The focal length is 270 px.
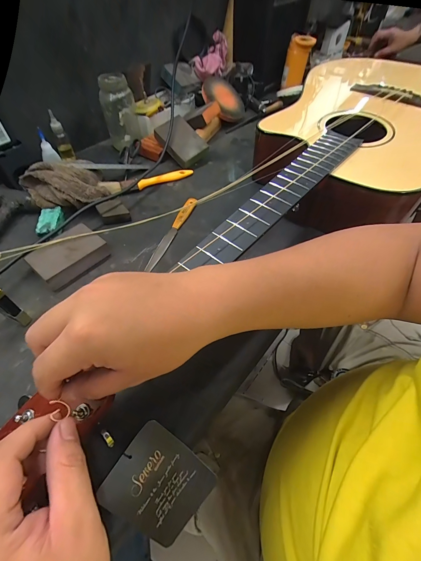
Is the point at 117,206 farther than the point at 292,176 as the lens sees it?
Yes

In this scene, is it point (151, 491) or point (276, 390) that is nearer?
point (151, 491)

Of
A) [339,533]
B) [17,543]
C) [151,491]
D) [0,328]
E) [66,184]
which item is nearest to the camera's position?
[17,543]

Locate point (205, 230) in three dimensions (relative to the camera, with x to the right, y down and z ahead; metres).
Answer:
(-0.009, -0.086, 0.461)

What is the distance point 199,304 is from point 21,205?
0.438m

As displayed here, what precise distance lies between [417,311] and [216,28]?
0.909m

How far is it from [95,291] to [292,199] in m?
0.273

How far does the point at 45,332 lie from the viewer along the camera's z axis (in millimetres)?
192

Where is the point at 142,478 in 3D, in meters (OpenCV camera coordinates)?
(-0.063, 0.184, 0.249)

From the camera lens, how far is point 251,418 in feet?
1.549

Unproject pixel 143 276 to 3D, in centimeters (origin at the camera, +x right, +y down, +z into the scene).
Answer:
(-5.5, -0.3, 21.9)

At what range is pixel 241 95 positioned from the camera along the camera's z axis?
2.413 feet

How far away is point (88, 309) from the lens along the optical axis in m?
0.177

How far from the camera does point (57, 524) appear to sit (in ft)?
0.503

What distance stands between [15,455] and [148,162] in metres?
0.576

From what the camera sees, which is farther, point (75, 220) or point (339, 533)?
point (75, 220)

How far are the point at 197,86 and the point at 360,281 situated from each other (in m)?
0.674

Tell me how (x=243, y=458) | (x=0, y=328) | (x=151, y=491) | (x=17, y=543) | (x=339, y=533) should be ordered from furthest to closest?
(x=243, y=458) > (x=0, y=328) > (x=151, y=491) > (x=339, y=533) > (x=17, y=543)

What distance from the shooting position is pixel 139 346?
181 mm

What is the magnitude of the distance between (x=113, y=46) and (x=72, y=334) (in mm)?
645

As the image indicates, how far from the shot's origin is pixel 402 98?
1.530ft

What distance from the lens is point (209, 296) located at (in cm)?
21.2

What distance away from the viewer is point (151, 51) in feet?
2.090
